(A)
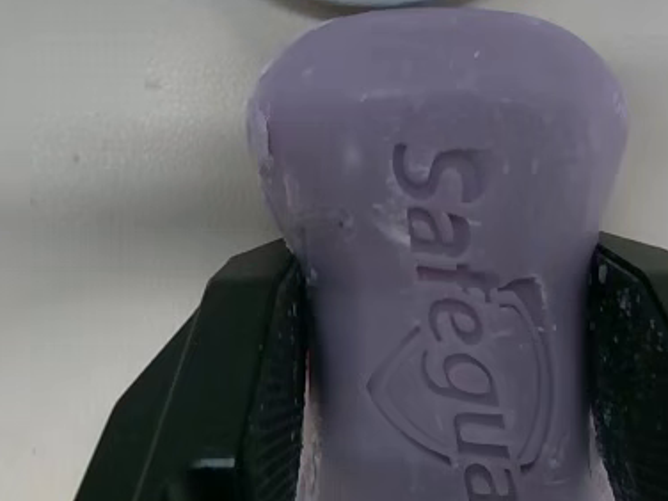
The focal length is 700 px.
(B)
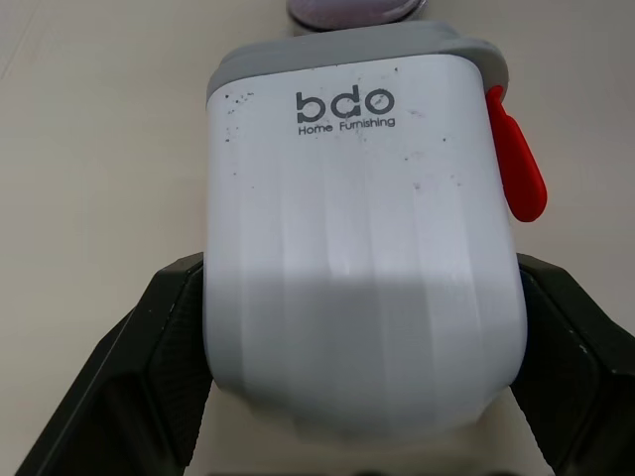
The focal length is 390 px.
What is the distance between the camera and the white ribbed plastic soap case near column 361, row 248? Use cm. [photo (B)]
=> ~6.7 centimetres
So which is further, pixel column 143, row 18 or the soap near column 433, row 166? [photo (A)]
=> pixel column 143, row 18
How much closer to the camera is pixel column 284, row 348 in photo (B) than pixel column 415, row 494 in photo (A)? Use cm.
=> 2.1 centimetres
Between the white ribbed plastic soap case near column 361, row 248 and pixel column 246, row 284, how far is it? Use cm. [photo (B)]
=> ~2.1 centimetres
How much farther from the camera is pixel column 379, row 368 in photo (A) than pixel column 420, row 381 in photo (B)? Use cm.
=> 2.2 centimetres
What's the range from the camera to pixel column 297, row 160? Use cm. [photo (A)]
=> ~8.3 centimetres
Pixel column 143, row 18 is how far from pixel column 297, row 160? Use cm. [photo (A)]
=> ~3.5 centimetres
